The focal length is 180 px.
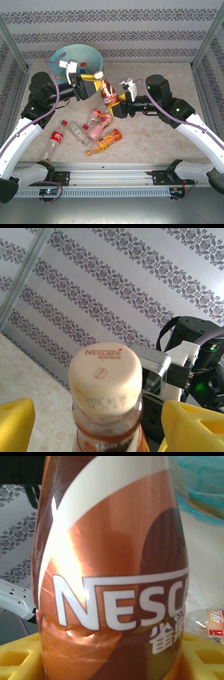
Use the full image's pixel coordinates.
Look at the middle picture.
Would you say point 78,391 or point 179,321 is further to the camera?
point 179,321

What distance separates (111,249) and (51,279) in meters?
0.277

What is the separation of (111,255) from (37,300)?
37.6 centimetres

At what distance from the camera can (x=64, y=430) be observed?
1.969 feet

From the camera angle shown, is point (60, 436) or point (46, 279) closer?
point (60, 436)

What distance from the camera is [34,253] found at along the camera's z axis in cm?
73.7

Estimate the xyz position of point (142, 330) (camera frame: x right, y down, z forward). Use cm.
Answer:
(12.0, -3.9, 73.3)

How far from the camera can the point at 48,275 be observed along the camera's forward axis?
2.498 feet

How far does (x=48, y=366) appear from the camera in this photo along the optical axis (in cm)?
85.4

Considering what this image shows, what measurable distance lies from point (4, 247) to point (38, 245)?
143mm

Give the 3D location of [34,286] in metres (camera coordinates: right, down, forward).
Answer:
(-0.343, -0.238, 0.784)

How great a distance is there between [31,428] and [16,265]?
809 mm

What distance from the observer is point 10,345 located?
2.514 ft

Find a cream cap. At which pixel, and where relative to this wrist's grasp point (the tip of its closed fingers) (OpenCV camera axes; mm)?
[105, 375], offset (4, -21, -20)

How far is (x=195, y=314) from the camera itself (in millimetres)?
685

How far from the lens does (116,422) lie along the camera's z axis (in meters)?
0.078

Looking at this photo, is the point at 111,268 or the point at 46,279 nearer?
the point at 111,268

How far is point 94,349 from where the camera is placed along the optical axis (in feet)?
0.276
